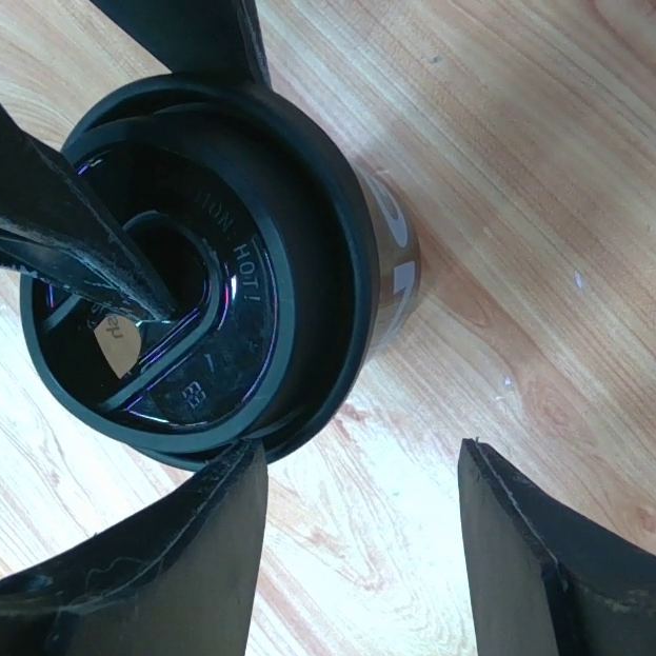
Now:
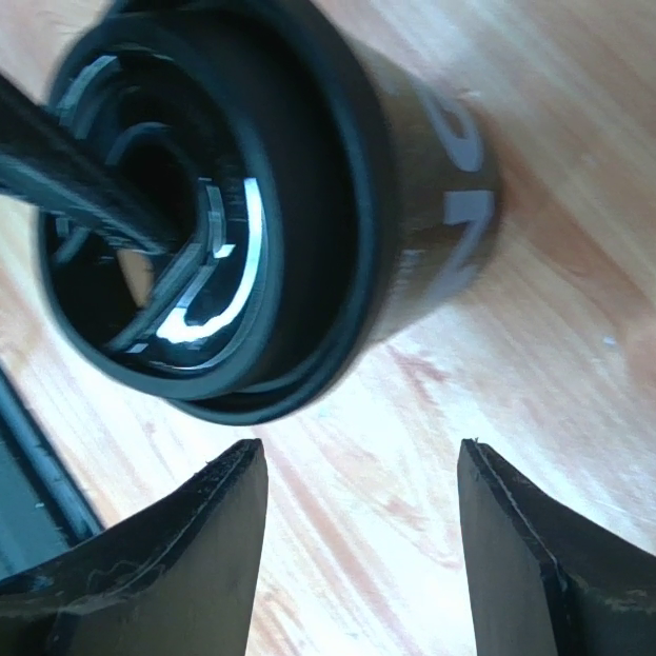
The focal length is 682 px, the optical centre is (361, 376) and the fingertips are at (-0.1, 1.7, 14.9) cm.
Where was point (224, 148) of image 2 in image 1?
[244, 235]
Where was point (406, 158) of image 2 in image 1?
[372, 239]
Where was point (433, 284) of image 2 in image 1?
[380, 341]
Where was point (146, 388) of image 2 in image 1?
[138, 442]
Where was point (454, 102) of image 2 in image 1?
[379, 182]
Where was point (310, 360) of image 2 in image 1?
[298, 409]
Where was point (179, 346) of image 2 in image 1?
[182, 405]
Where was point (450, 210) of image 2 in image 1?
[395, 281]
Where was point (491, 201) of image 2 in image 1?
[415, 269]
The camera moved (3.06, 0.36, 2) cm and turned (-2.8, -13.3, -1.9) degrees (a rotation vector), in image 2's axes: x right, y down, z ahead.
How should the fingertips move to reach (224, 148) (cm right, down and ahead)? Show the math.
Same point in image 1: (244, 235)
Lens distortion: small
With the camera's turn undone = (244, 235) rotated by (2.8, 13.3, 1.9) degrees = (408, 200)
Shift in x = 408 - 224 = 184 px
Pixels from centre = 408 - 361 = 47 px
Depth = (focal length · move right - pixels from centre · move ahead) / shift = (682 · 3.06 - 47 · 2) / 184 = (2086.92 - 94) / 184 = 1992.92 / 184 = 10.8 cm
Right of the camera = (x - centre x) · depth / focal length = (224 - 361) · 10.8 / 682 = -2.2 cm
Down from the camera = (y - centre y) · depth / focal length = (148 - 376) · 10.8 / 682 = -3.6 cm
Offset = (right, down, depth) - fingertips = (-2.2, -3.6, 10.8) - (-0.1, 1.7, 14.9) = (-2.1, -5.3, -4.1) cm
If I closed now, would that point be between the fingertips? no
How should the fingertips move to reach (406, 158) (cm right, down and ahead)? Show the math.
Same point in image 1: (372, 239)
Lens distortion: small
With the camera's turn undone = (372, 239) rotated by (2.8, 13.3, 1.9) degrees = (540, 202)
Shift in x = 540 - 406 = 134 px
Pixels from centre = 540 - 361 = 179 px
Depth = (focal length · move right - pixels from centre · move ahead) / shift = (682 · 3.06 - 179 · 2) / 134 = (2086.92 - 358) / 134 = 1728.92 / 134 = 12.9 cm
Right of the camera = (x - centre x) · depth / focal length = (406 - 361) · 12.9 / 682 = 0.9 cm
Down from the camera = (y - centre y) · depth / focal length = (158 - 376) · 12.9 / 682 = -4.1 cm
Offset = (right, down, depth) - fingertips = (0.9, -4.1, 12.9) - (-0.1, 1.7, 14.9) = (1.0, -5.8, -2.0) cm
If I closed now, would that point be between the fingertips? no
